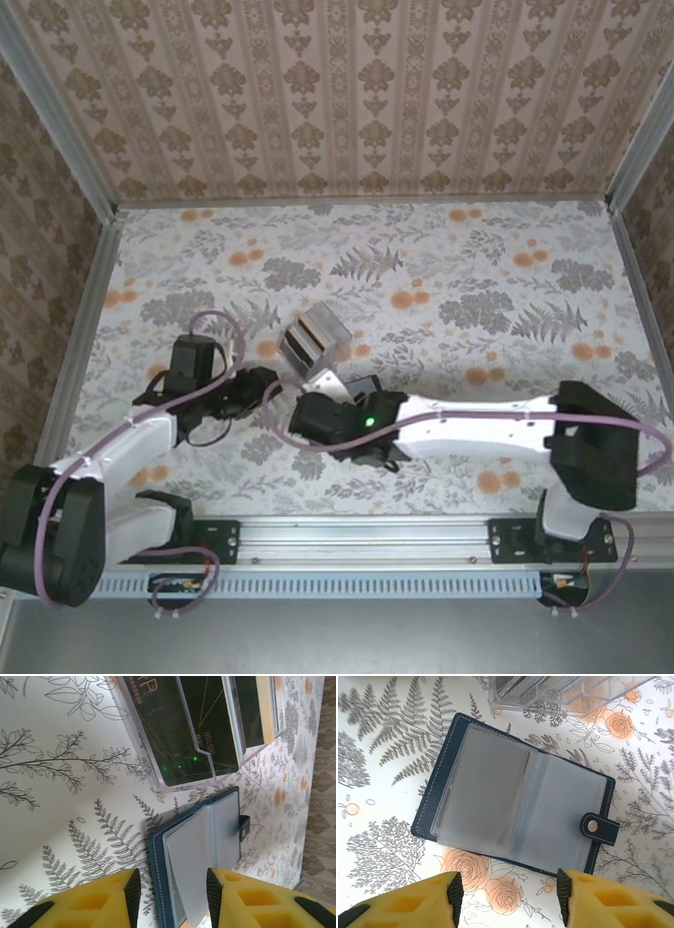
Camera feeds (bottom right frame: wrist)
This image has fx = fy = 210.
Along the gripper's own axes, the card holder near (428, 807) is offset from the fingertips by 0.06 m left, 0.00 m up and 0.07 m forward.
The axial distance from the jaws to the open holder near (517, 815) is 0.08 m.
